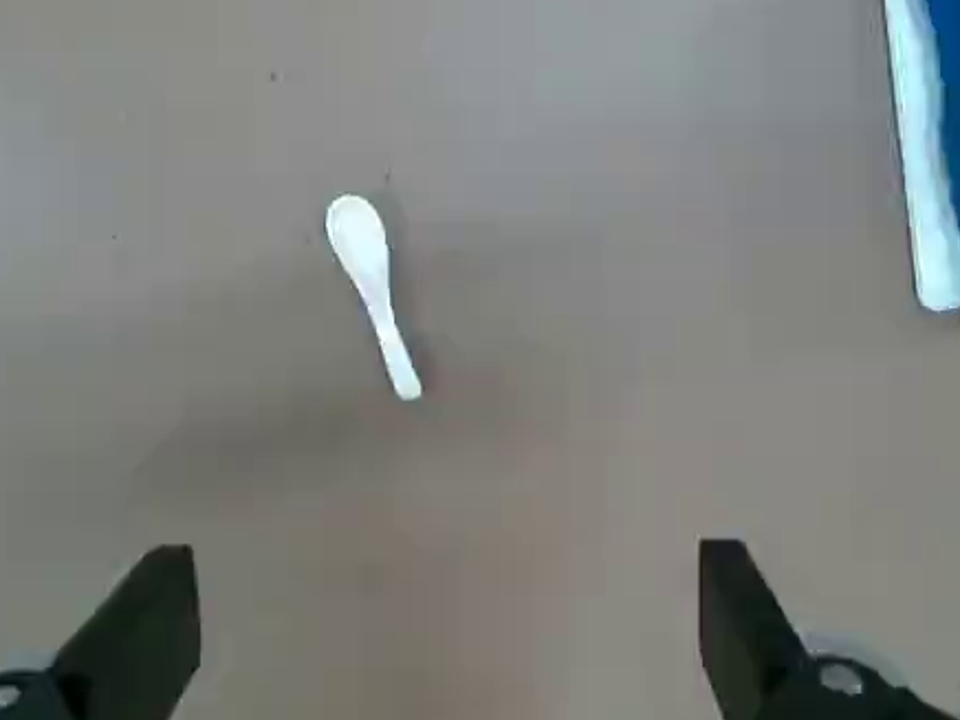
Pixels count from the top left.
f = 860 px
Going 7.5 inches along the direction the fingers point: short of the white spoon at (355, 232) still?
yes
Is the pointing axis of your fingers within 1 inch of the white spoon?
no
